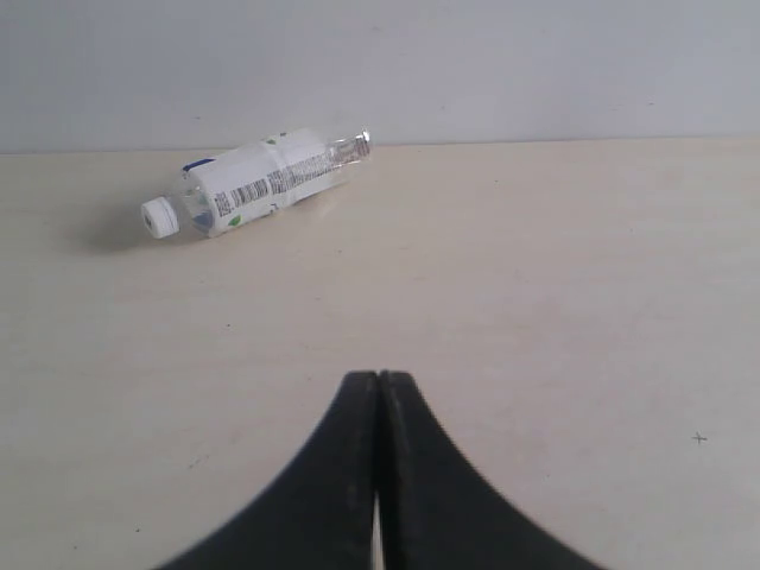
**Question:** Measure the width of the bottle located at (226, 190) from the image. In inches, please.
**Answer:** 2 inches

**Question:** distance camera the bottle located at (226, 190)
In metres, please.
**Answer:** 0.47 metres

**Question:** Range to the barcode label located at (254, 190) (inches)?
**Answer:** 19 inches

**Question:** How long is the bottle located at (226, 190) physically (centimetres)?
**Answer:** 21 centimetres

